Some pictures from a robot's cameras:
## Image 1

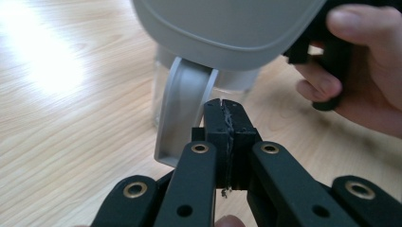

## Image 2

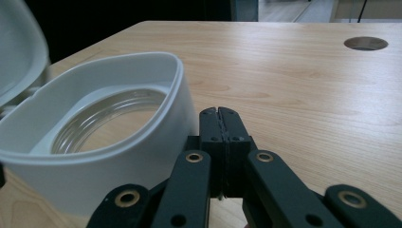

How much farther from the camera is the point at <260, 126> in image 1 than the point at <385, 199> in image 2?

8.1 cm

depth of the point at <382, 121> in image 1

18.6 cm

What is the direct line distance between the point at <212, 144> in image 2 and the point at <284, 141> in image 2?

12.4 cm

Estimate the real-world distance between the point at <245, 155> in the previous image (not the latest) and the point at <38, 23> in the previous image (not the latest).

30.2 cm

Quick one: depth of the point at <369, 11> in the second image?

104.1 cm

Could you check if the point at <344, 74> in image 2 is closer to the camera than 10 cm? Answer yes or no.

no

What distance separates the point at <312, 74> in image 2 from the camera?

25.2 cm

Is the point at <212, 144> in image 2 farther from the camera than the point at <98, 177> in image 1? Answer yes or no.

no

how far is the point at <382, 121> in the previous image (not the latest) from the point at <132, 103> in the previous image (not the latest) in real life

23.2 cm

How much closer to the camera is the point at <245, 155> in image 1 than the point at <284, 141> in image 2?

9.8 cm

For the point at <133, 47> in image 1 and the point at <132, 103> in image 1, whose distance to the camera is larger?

the point at <133, 47> in image 1

